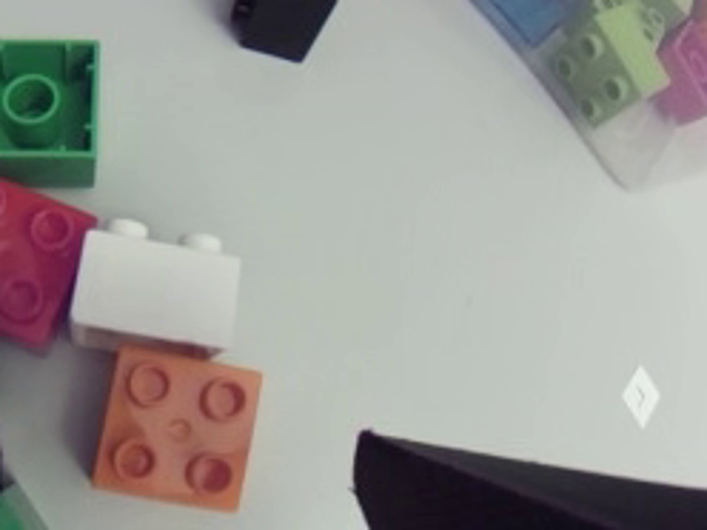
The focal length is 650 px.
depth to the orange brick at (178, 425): 127mm
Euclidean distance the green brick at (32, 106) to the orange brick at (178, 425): 84mm
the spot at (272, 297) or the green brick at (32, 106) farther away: the spot at (272, 297)
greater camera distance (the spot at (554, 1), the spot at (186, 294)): the spot at (554, 1)
